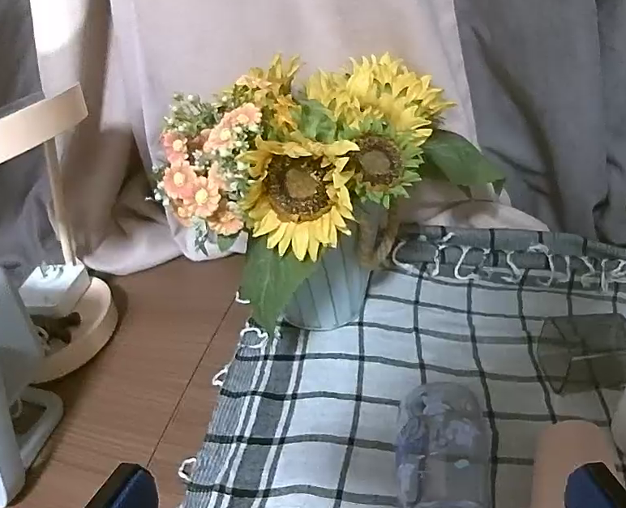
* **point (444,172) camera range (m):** 0.468
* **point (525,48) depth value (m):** 0.457
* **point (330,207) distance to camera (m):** 0.366
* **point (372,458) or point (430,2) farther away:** point (430,2)
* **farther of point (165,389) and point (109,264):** point (109,264)
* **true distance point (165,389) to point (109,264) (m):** 0.270
